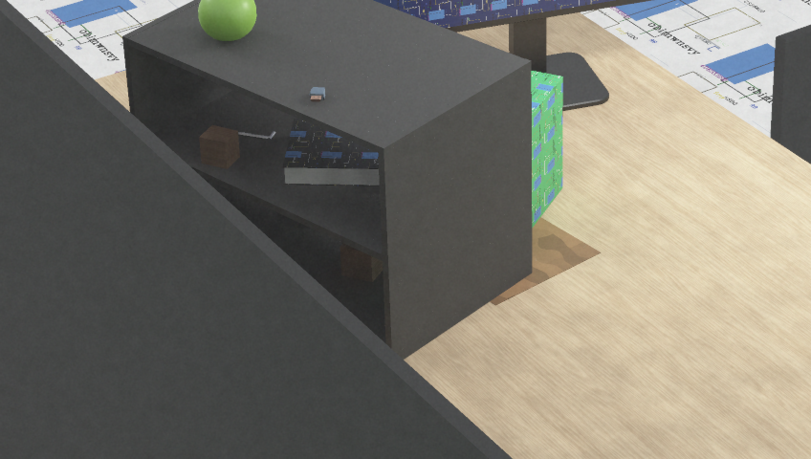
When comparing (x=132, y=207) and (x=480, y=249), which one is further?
(x=480, y=249)

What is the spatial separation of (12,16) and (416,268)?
25.18 inches

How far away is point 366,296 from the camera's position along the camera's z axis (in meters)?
3.623

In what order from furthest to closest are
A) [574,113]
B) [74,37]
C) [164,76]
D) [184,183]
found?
1. [74,37]
2. [574,113]
3. [164,76]
4. [184,183]

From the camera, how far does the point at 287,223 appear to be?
3.794 m

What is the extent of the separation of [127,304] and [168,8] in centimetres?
296.1

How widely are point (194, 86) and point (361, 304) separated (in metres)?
0.415

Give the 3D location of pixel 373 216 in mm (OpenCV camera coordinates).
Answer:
(-44, -18, 3487)

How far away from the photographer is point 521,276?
3663 mm

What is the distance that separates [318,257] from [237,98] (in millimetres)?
270

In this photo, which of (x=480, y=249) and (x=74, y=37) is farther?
(x=74, y=37)

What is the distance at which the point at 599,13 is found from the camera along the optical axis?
618.1 cm

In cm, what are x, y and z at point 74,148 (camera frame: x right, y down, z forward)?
(-43.7, -10.7, 338.3)

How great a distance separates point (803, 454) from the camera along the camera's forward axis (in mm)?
3305

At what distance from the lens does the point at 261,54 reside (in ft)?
11.595

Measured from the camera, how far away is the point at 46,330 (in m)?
3.726

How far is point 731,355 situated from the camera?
3.496 m
